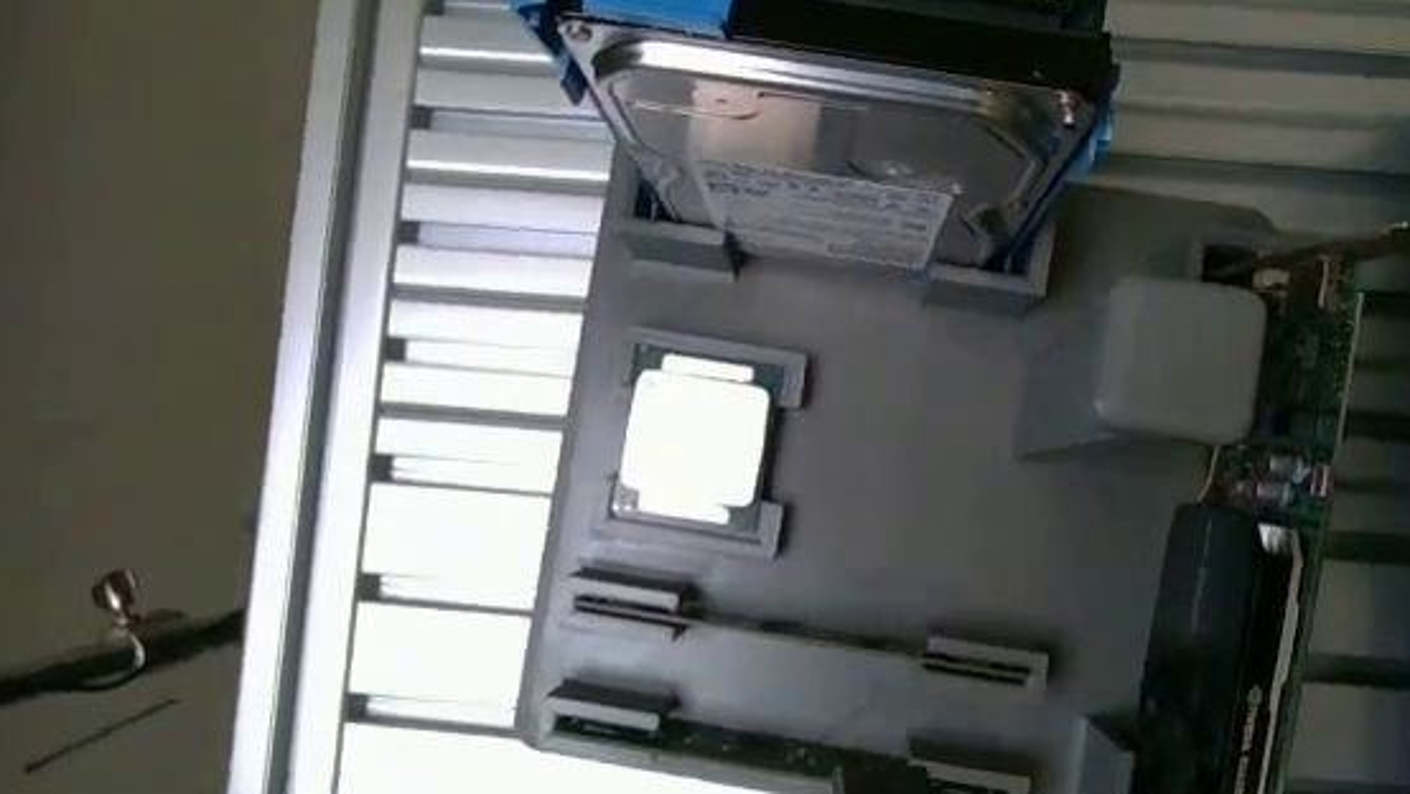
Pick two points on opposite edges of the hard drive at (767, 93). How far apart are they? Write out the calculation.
True size ≈ 10.9 cm
Edge pixels: (552, 53), (1092, 155)
Apparent size = √((1092 − 552)² + (155 − 53)²) = 550 px
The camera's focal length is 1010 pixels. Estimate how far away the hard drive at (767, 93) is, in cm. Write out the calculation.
Depth = focal length × true size / apparent size = 1010 × 10.9 / 550 = 20.0 cm
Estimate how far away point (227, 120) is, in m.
1.273
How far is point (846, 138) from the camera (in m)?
0.203
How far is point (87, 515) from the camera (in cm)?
124.7
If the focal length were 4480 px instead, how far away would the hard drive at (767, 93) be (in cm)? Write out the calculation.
Depth = focal length × true size / apparent size = 4480 × 10.9 / 550 = 88.8 cm
